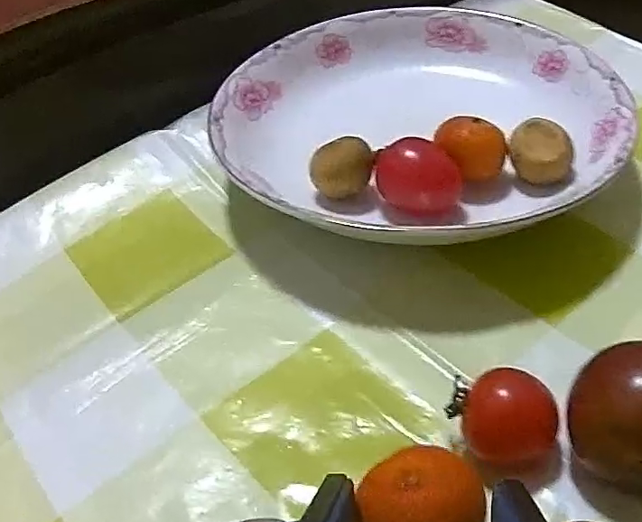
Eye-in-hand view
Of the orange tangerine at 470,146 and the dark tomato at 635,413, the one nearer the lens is the dark tomato.
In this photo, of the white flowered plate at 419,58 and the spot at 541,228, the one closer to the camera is the spot at 541,228.
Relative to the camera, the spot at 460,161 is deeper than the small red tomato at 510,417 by 87mm.
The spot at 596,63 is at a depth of 292mm.
